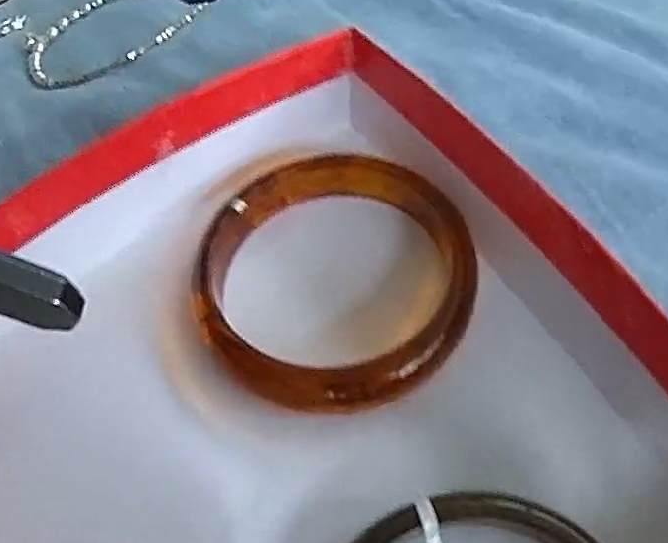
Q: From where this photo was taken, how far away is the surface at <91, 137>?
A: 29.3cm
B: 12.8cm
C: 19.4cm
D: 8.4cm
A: C
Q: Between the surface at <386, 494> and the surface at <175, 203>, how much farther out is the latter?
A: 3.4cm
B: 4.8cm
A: B
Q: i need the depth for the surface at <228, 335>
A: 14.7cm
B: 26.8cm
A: A
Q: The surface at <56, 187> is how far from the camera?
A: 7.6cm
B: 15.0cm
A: B
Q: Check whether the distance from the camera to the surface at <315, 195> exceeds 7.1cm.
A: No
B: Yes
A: B
